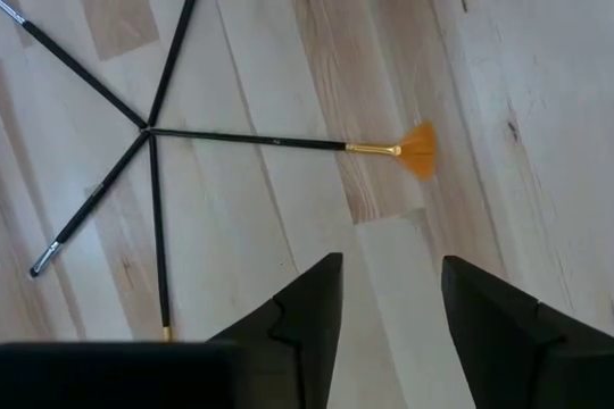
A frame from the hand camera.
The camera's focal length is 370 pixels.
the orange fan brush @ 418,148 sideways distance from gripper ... 2.3 centimeters to the right
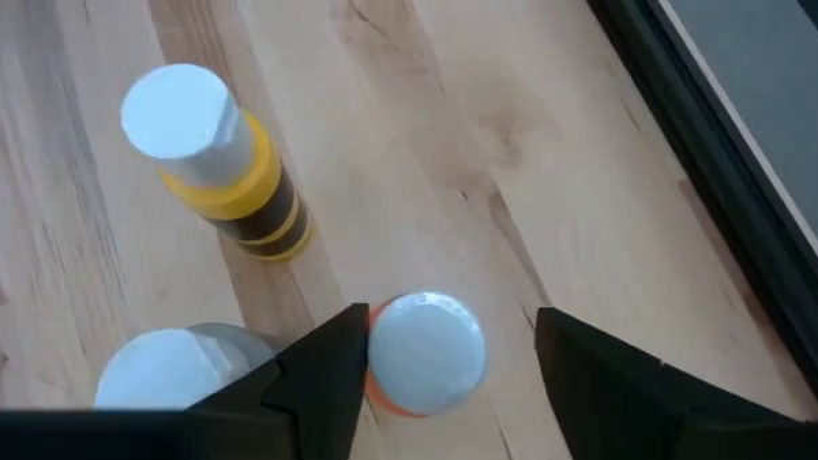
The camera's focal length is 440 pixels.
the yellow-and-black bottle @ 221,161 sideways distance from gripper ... 6.1 centimeters to the left
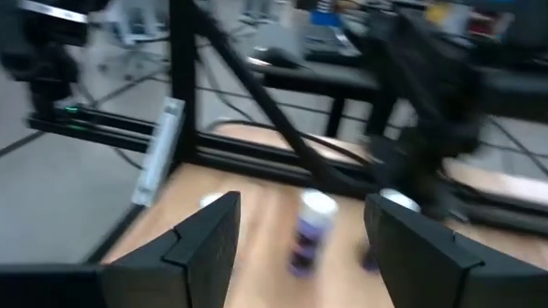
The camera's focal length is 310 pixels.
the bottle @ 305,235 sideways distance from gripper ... 1.9 centimeters to the right
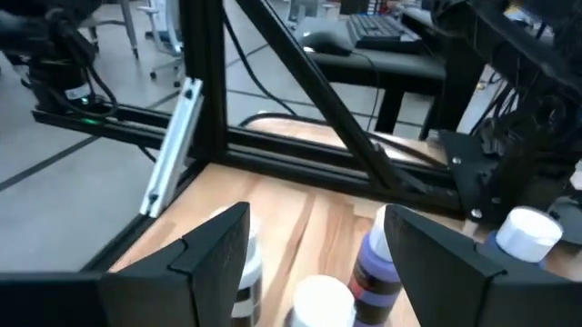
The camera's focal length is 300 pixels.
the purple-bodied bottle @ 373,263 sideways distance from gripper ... 3.9 centimeters to the right
